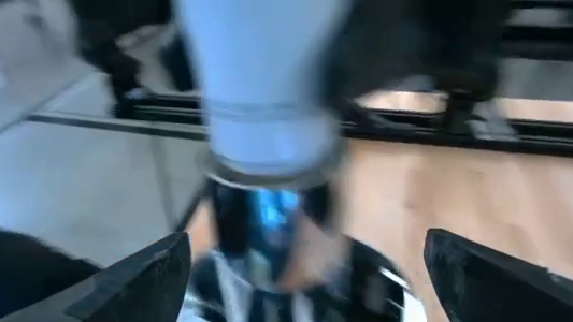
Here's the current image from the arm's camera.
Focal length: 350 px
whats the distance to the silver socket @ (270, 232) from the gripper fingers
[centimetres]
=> I estimate 2.2 cm.
